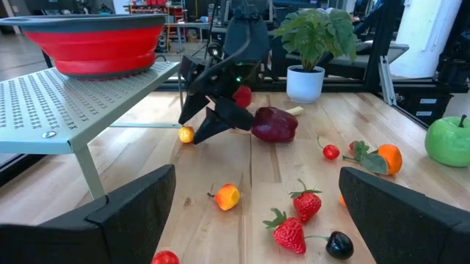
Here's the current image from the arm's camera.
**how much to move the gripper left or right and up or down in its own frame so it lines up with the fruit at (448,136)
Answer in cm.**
right by 32.0 cm and down by 7.4 cm

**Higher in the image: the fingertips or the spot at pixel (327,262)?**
the fingertips

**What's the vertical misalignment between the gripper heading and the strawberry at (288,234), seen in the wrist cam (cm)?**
down by 12.0 cm

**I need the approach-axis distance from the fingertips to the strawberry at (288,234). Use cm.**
9.2 cm

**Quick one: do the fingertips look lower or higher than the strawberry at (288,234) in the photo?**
higher

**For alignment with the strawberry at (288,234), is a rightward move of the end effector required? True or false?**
true

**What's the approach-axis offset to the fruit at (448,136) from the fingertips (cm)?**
25.1 cm

